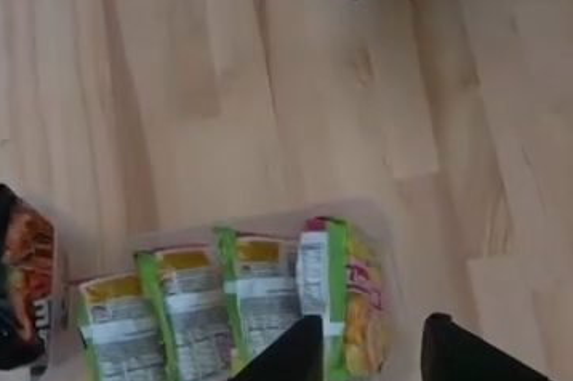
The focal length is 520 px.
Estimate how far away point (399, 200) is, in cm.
45.6
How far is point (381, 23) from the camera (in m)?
0.484
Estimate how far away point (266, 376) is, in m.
0.076
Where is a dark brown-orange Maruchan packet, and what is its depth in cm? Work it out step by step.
Pixel: (15, 285)
Edges: (10, 368), (21, 199)
Apparent size = √((21 − 10)² + (368 − 199)²) = 169 px
Real size ≈ 10.6 cm
Depth = focal length × real size ÷ apparent size = 520 × 10.6 ÷ 169 = 32.6 cm
